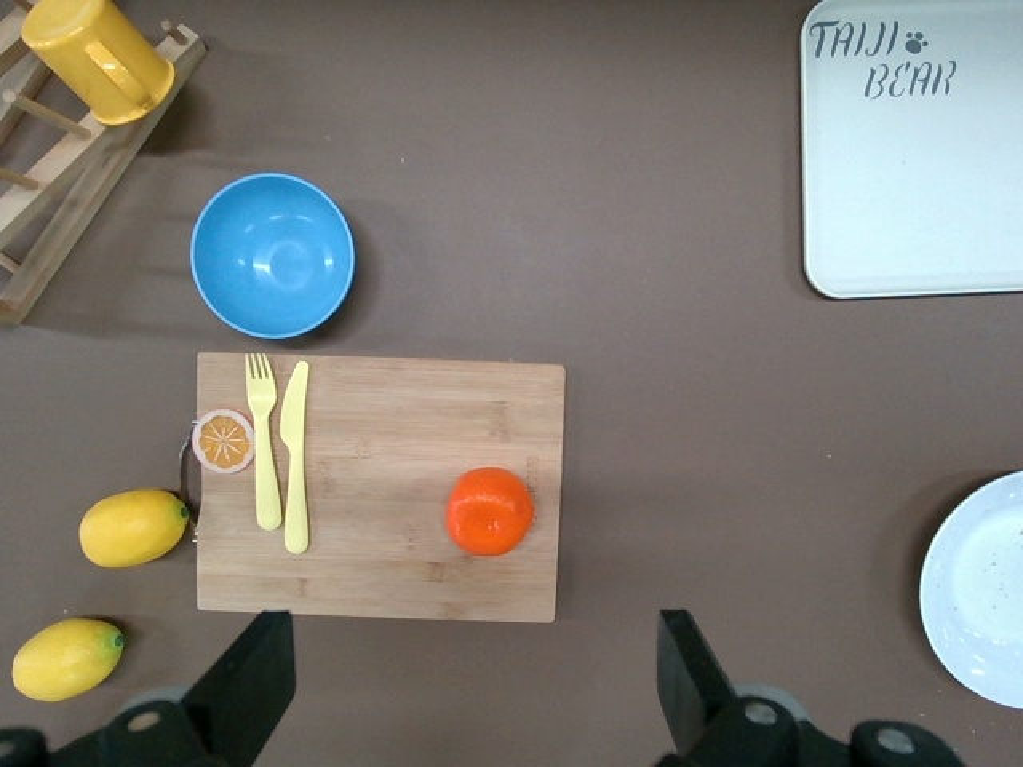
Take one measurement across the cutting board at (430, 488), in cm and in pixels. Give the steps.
Real size ~ 32.4 cm
Edge pixels: (202, 480), (560, 494)
Apparent size = sqrt((560 - 202)**2 + (494 - 480)**2) = 358 px
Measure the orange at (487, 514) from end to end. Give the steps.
Real size ~ 7.4 cm
Edge pixels: (469, 551), (509, 471)
Apparent size = sqrt((509 - 469)**2 + (551 - 471)**2) = 89 px
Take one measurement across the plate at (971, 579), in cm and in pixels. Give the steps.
Real size ~ 18.3 cm
Edge pixels: (971, 496), (971, 689)
Apparent size = 689 - 496 = 193 px
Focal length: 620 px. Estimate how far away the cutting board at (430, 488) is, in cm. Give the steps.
Depth = focal length * real size / apparent size = 620 * 32.4 / 358 = 56.1 cm
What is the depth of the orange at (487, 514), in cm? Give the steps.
Depth = focal length * real size / apparent size = 620 * 7.4 / 89 = 51.6 cm
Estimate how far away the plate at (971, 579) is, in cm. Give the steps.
Depth = focal length * real size / apparent size = 620 * 18.3 / 193 = 58.8 cm
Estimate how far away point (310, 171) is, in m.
0.556
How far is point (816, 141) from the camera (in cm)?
56.0
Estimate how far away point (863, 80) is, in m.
0.558
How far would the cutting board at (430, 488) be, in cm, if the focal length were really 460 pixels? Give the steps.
Depth = focal length * real size / apparent size = 460 * 32.4 / 358 = 41.6 cm
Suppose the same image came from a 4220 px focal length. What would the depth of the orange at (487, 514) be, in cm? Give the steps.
Depth = focal length * real size / apparent size = 4220 * 7.4 / 89 = 350.9 cm
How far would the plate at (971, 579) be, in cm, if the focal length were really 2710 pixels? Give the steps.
Depth = focal length * real size / apparent size = 2710 * 18.3 / 193 = 257.0 cm
